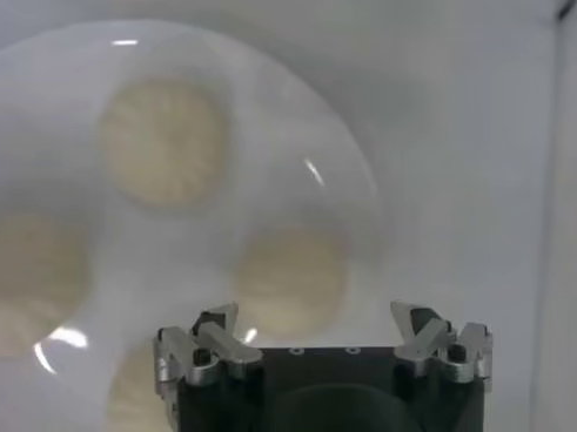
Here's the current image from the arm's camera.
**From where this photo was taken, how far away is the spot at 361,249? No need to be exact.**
308 mm

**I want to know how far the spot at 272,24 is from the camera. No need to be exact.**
289 mm

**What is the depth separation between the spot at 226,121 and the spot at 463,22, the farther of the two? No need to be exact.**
68 mm

